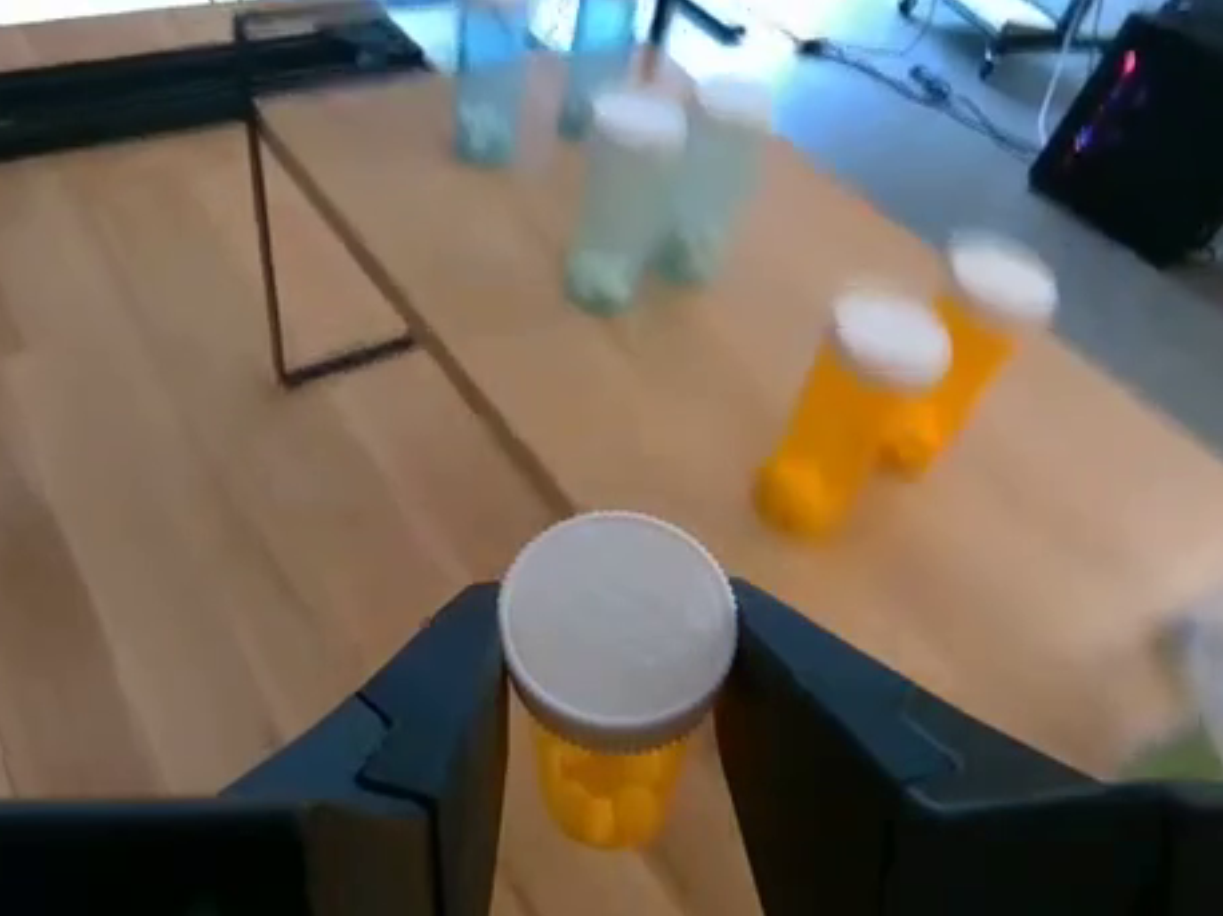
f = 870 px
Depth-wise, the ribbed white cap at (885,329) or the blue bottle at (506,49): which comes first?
I'd say the ribbed white cap.
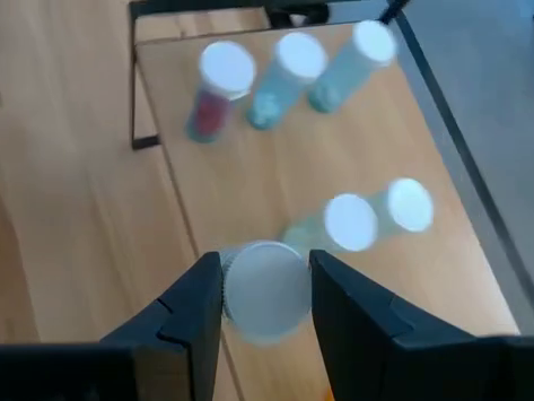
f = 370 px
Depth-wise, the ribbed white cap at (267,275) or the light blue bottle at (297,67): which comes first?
I'd say the ribbed white cap.
